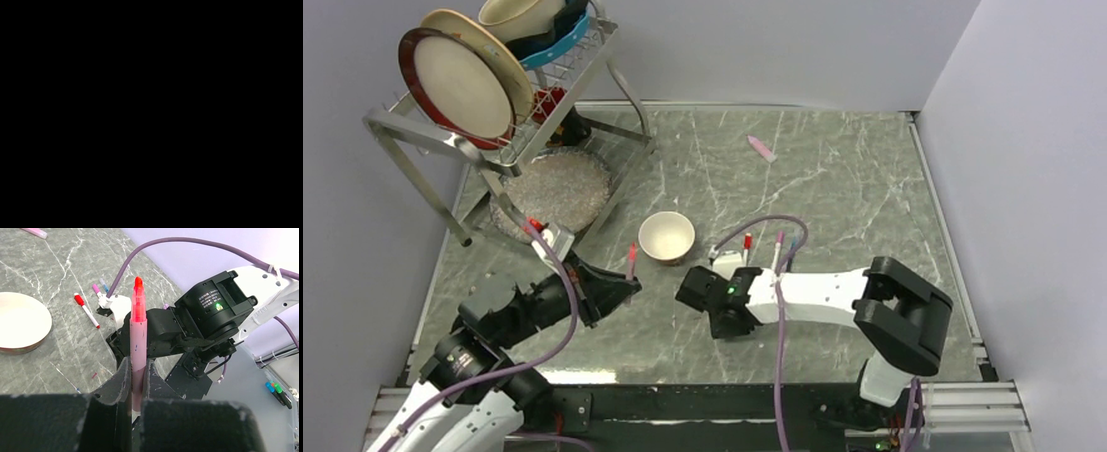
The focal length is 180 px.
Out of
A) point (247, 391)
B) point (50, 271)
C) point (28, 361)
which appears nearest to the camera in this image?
point (28, 361)

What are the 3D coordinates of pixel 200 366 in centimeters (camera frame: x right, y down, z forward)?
(16.0, 7.7, 56.9)

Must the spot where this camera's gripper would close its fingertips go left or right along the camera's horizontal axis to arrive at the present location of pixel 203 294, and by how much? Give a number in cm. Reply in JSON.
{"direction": "right", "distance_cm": 7.6}

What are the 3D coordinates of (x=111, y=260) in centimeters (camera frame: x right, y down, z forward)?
(-13.0, -28.2, 63.8)

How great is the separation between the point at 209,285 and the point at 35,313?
0.321m

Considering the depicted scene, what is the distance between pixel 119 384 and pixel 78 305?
1.394 feet

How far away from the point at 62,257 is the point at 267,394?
2.833 ft

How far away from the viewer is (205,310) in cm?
23.2

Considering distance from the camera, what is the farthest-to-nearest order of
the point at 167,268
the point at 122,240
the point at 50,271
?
the point at 167,268
the point at 122,240
the point at 50,271

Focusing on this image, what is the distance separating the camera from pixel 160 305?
651 mm

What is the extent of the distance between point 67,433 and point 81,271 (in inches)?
22.83

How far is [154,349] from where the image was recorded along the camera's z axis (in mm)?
225

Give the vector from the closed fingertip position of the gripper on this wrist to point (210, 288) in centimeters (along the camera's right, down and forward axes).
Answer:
(8.6, -8.7, 8.6)

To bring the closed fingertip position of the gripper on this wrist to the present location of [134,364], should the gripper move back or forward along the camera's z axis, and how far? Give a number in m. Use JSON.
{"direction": "back", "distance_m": 0.027}

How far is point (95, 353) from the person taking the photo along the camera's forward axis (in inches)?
16.61

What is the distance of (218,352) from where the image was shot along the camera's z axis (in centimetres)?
52.5

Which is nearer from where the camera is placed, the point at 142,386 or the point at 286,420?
the point at 142,386

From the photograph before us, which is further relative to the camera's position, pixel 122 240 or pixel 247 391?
pixel 122 240

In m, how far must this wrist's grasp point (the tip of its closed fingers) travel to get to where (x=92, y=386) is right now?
0.268

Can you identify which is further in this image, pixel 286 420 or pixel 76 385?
pixel 286 420

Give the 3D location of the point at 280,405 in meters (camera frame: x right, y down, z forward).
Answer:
(0.518, 0.252, 0.712)

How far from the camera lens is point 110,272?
1.973 ft

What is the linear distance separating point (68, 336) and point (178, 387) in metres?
0.303

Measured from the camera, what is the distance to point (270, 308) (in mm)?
375

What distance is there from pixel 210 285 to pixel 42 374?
13.02 inches

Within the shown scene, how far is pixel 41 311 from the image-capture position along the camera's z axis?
0.348 m

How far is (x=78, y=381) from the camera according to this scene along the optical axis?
0.372 m
